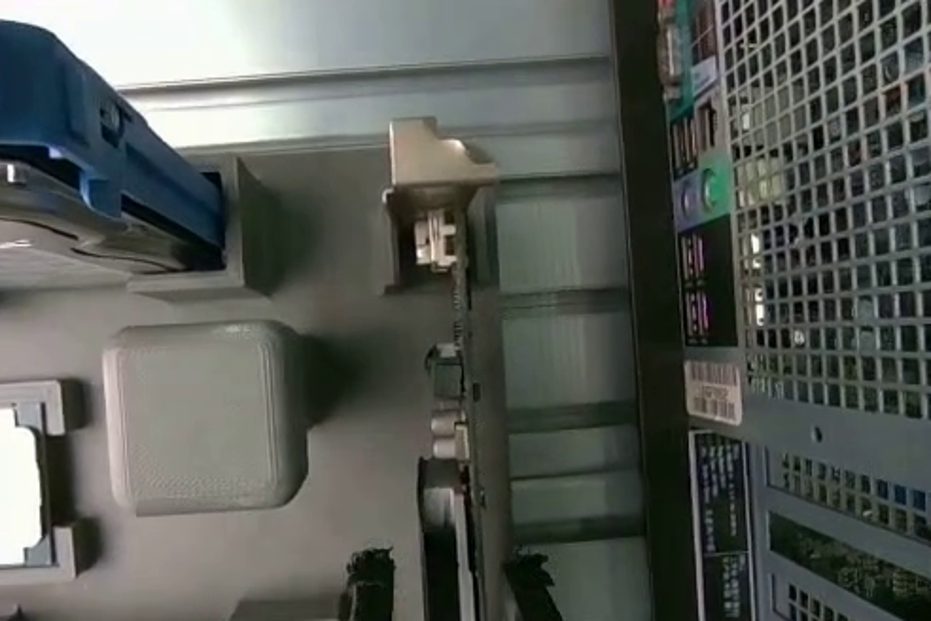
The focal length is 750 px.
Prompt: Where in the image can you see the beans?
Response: no beans in this image

Prompt: gpu visible? True or false?
Response: true

